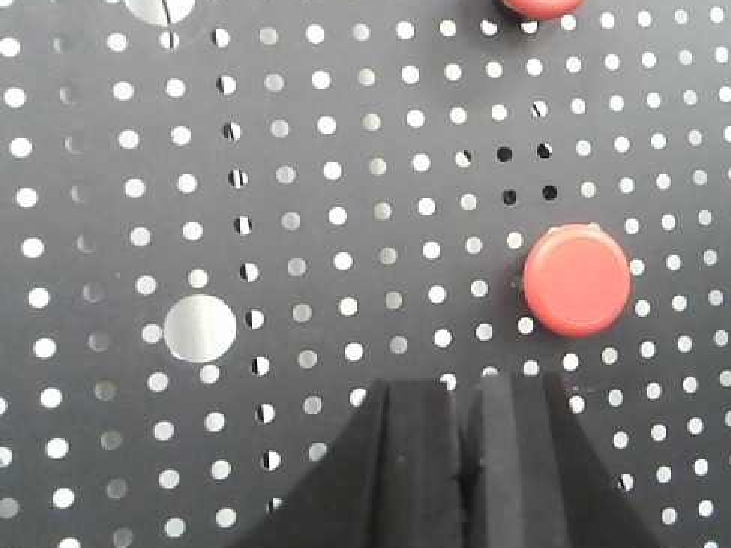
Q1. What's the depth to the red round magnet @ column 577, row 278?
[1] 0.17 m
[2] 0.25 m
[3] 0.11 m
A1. [2] 0.25 m

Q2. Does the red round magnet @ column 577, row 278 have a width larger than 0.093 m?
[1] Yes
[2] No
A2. [2] No

